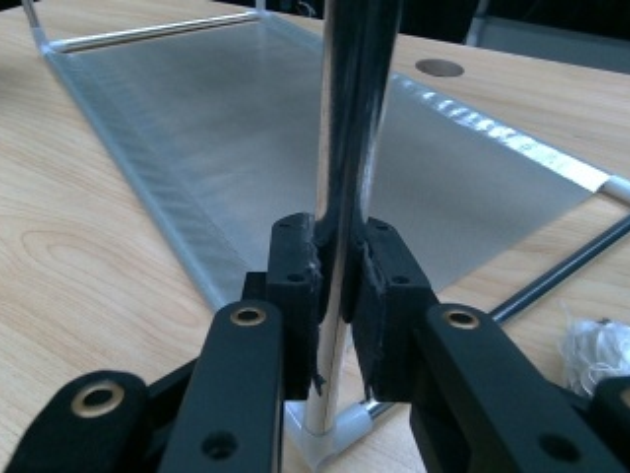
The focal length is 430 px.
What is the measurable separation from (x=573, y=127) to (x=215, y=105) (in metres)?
0.301

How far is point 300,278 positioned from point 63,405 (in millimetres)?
41

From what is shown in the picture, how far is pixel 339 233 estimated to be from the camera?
83 mm

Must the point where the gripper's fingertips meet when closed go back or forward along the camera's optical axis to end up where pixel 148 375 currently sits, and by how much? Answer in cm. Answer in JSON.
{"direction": "forward", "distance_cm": 6.3}

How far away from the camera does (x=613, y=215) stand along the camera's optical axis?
27.5cm

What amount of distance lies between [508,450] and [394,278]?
36mm

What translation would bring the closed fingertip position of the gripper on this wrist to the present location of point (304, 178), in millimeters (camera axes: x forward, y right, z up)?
(175, -11, 45)

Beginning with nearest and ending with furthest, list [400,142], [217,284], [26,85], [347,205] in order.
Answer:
[347,205]
[217,284]
[400,142]
[26,85]

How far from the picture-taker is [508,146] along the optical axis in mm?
333

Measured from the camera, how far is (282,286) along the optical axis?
0.249 feet

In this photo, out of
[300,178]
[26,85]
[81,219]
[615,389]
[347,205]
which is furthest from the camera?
[26,85]

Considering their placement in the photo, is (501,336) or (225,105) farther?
(225,105)

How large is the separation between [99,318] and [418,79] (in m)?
0.361

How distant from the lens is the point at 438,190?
0.286 m

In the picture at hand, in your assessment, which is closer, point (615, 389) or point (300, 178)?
point (615, 389)

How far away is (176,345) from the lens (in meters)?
0.188

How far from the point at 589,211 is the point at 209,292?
239 mm

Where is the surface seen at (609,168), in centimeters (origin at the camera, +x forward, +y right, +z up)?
(31.7, 21.2, 4.9)

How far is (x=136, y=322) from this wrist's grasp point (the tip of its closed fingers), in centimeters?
12.5

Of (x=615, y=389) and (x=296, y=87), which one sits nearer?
(x=615, y=389)

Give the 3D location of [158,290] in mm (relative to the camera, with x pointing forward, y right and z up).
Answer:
(210, -78, -27)

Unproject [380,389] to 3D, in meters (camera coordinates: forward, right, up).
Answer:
(0.081, 0.012, -0.029)

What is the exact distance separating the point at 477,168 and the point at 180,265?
0.214m

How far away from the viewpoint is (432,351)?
0.224 ft

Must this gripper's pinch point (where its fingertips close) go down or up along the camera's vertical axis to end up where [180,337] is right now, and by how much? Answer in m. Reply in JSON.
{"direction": "down", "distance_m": 0.040}

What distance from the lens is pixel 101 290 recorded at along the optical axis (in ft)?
0.682

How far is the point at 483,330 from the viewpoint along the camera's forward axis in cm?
6.9
